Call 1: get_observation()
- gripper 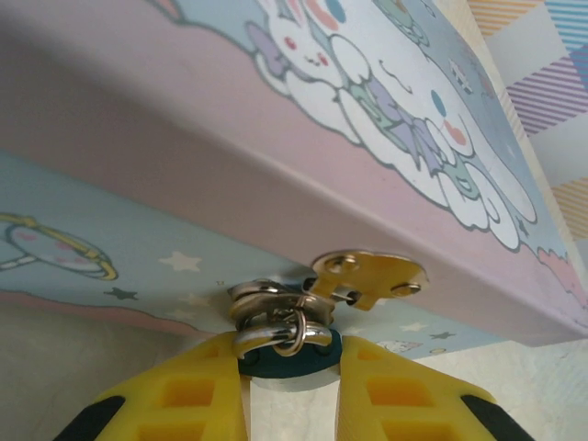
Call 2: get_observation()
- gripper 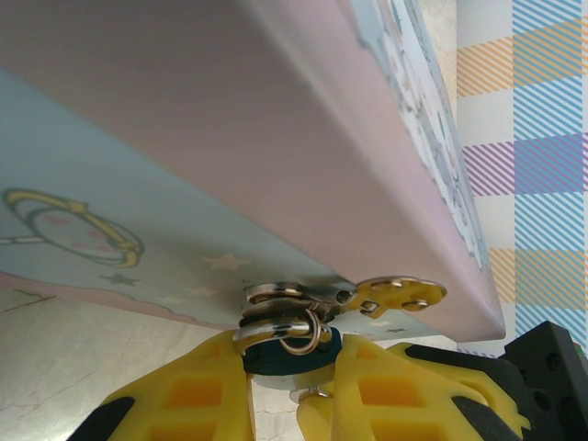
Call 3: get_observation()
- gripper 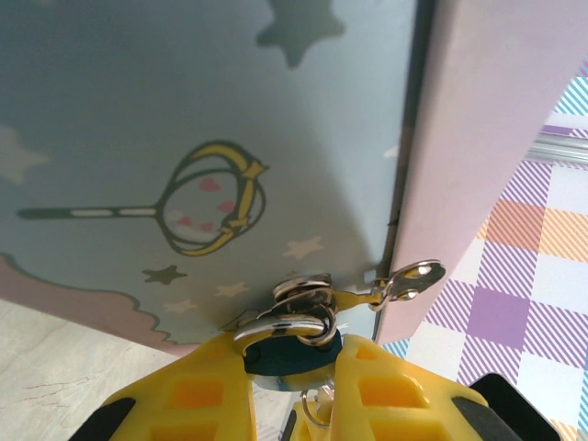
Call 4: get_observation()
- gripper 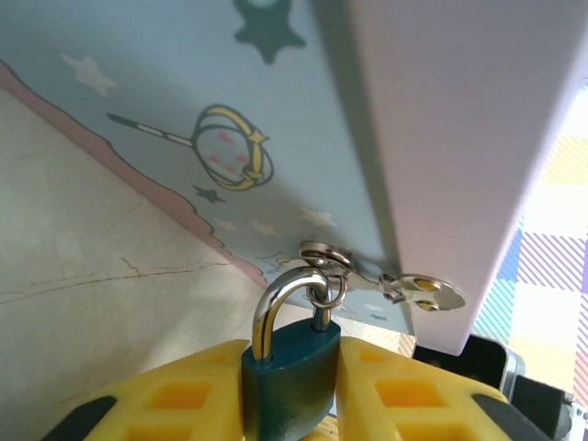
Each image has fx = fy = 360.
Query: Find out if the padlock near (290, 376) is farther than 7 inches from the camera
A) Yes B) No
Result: B) No
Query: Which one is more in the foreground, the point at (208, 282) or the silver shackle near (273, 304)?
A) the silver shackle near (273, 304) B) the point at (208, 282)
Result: A) the silver shackle near (273, 304)
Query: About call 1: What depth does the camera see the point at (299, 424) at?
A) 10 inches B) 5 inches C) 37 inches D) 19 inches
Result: B) 5 inches
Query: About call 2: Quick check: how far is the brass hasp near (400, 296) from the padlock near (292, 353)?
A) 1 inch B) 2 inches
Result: A) 1 inch
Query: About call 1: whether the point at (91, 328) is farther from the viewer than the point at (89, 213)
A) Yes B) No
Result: A) Yes
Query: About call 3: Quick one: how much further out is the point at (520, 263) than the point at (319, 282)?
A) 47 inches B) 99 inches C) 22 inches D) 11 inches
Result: C) 22 inches
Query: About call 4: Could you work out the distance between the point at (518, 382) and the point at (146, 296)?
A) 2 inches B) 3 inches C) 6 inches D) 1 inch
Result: C) 6 inches
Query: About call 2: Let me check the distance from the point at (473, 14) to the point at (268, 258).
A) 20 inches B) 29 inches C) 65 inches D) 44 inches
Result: B) 29 inches
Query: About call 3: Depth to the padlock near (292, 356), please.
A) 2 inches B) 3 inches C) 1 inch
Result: B) 3 inches
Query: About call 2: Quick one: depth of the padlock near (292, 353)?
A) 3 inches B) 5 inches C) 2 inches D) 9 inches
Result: A) 3 inches
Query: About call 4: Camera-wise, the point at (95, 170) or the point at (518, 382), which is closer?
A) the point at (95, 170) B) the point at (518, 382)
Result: A) the point at (95, 170)
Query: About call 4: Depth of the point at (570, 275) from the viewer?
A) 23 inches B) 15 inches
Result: A) 23 inches
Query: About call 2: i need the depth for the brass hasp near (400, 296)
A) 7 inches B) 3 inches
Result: B) 3 inches
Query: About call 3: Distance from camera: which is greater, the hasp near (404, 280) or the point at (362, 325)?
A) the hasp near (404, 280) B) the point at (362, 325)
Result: B) the point at (362, 325)
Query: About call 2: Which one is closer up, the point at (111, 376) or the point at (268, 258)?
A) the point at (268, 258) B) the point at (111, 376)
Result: A) the point at (268, 258)
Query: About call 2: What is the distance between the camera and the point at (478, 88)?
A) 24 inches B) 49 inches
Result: A) 24 inches
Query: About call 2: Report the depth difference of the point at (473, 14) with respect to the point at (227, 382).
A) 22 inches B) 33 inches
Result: A) 22 inches
